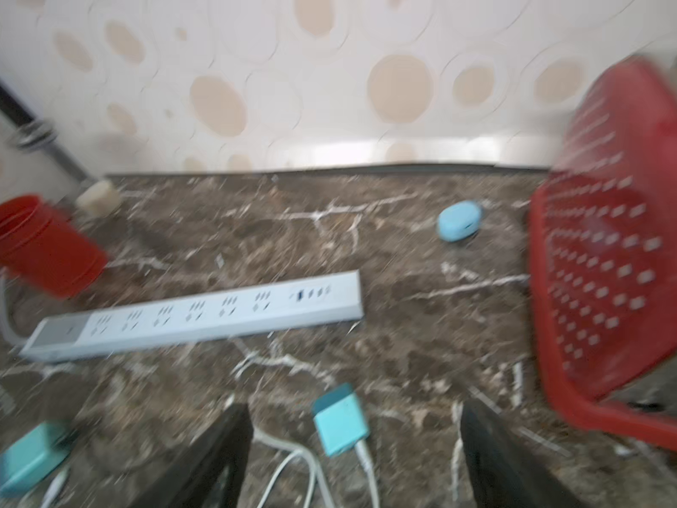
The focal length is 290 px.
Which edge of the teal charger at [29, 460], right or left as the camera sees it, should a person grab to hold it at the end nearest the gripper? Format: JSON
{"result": "right"}
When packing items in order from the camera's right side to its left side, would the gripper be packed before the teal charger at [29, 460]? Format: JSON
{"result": "yes"}
